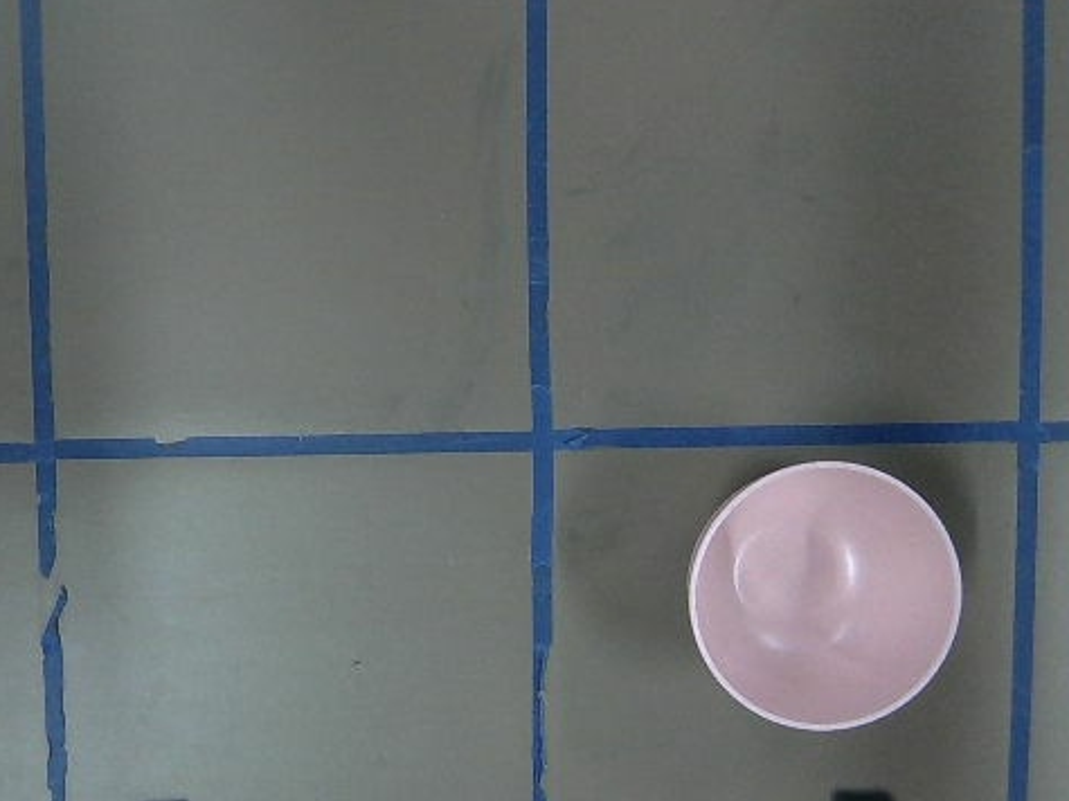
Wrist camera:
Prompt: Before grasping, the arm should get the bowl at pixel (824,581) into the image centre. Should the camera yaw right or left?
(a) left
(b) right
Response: b

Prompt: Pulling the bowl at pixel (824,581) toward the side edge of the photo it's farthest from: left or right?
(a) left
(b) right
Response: a

